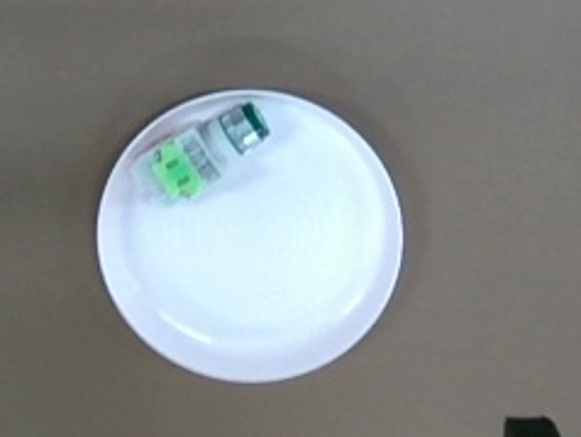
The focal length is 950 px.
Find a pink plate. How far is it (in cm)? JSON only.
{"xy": [308, 311], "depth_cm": 59.4}
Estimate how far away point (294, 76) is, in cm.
56.9
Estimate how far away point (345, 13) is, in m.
0.561
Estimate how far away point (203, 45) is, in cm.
56.6
